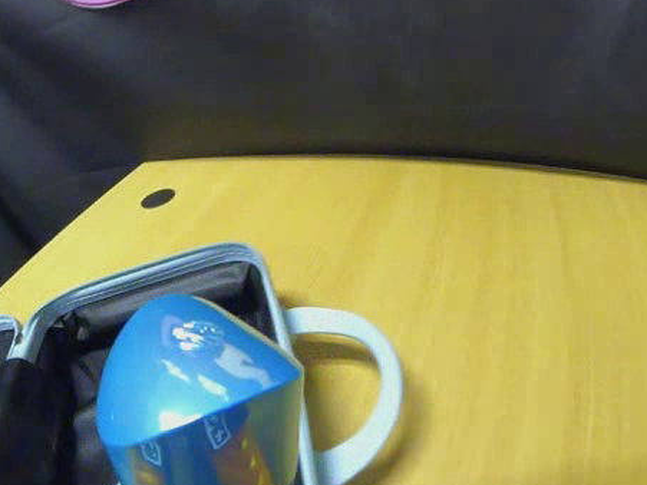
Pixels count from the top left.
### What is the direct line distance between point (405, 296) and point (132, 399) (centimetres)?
37.3cm

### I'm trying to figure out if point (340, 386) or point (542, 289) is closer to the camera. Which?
point (340, 386)

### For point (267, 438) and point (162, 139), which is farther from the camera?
point (162, 139)

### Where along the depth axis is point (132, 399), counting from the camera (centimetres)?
6.8cm

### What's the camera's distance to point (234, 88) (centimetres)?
62.3cm

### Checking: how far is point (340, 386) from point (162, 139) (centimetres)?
57.0cm

